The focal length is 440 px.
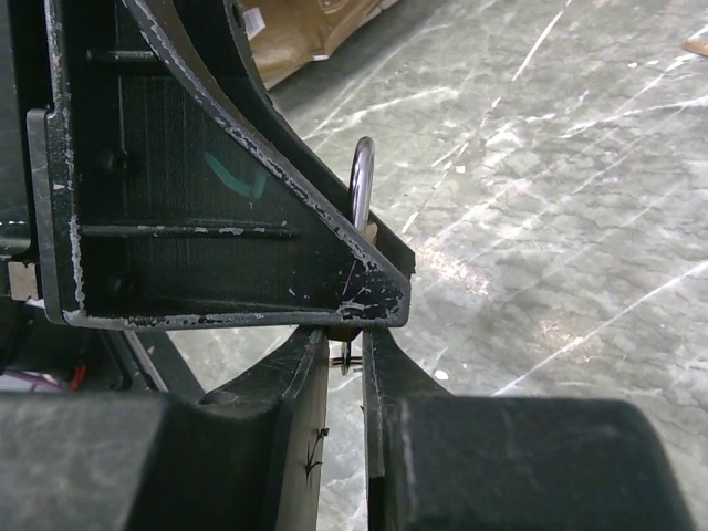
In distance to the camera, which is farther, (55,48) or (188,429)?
(55,48)

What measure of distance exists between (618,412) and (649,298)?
227mm

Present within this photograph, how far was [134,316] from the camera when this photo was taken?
0.10 meters

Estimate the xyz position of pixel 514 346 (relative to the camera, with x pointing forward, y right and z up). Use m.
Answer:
(0.246, 0.086, -0.047)

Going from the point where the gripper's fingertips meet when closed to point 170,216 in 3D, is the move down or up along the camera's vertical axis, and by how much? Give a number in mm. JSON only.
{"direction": "up", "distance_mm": 31}

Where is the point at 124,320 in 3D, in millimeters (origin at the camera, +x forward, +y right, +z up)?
(104, -57, -14)

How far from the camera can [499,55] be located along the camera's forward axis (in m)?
0.33

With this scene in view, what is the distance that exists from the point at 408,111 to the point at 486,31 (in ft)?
0.28

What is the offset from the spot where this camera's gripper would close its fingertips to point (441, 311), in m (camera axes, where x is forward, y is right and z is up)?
(0.126, 0.056, -0.012)

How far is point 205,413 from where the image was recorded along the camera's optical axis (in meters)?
0.04

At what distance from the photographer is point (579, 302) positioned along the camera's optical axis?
23.7 centimetres

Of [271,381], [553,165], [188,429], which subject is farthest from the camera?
[553,165]

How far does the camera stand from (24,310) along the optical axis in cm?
40.3

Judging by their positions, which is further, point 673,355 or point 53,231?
point 673,355

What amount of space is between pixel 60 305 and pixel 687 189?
0.28 metres

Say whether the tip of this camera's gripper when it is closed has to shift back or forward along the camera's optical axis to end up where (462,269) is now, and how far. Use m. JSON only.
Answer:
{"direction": "forward", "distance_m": 0.130}

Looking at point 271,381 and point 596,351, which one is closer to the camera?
point 271,381

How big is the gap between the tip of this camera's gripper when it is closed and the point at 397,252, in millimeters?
28

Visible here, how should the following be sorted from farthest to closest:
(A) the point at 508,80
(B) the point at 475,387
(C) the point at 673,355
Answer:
(A) the point at 508,80 → (B) the point at 475,387 → (C) the point at 673,355

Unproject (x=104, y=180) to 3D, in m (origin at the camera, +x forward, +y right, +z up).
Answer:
(0.102, -0.061, 0.020)

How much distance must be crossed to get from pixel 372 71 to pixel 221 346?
27.7 cm

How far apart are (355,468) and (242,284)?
7.68 inches

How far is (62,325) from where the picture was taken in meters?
0.42

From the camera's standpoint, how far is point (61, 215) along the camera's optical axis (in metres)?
0.10

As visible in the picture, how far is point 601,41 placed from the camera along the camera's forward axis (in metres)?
0.29

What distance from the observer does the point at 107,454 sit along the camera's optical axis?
0.03 m

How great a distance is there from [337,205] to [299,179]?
0.149 feet
